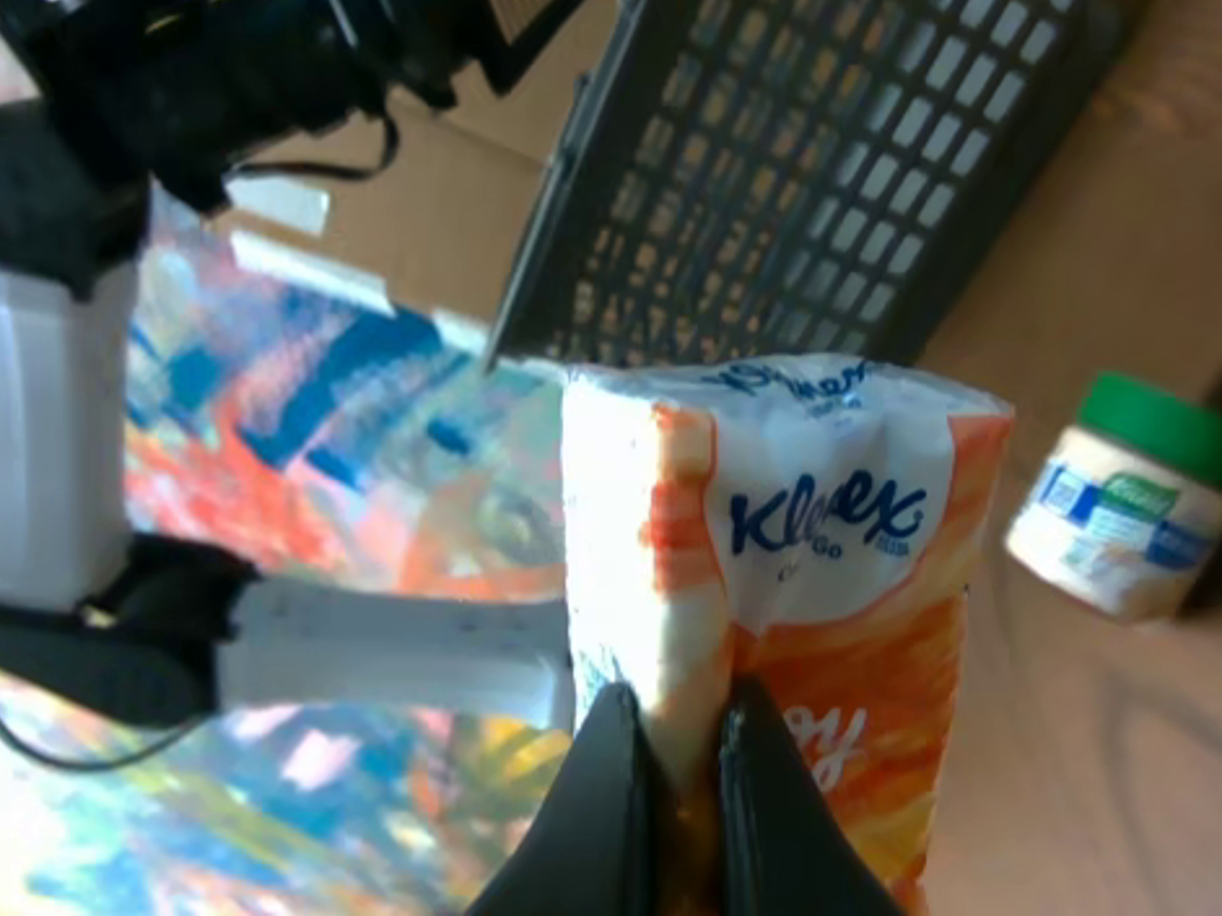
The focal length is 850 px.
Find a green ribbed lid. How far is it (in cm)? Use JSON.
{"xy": [1181, 434], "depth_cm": 29.9}
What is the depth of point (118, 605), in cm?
43.9
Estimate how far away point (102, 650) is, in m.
0.416
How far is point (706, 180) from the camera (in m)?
0.509
